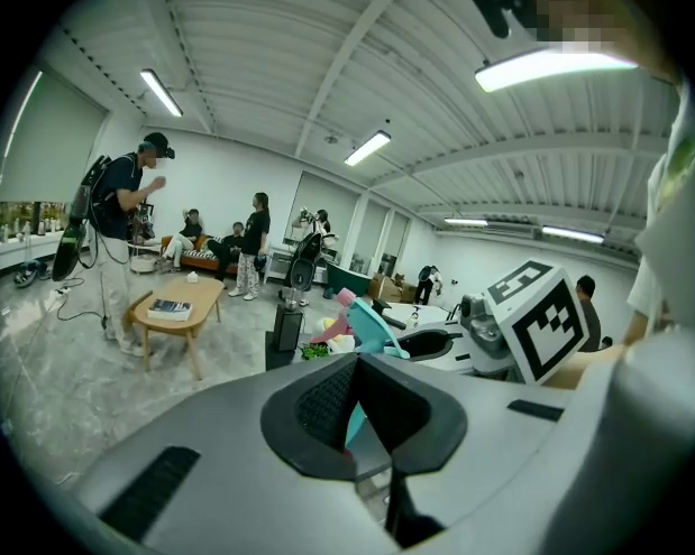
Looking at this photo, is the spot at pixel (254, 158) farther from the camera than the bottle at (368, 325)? Yes.
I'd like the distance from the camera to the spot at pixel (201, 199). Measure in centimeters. Around 247.2 centimeters.
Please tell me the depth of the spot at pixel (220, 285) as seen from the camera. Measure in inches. Estimated at 54.3 inches.
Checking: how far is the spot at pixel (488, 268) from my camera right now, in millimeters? That's 3563 millimeters.
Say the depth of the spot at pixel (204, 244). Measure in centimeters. Approximately 250.8 centimeters.
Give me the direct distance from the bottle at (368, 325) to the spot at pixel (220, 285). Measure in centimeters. 171.5 centimeters or so.
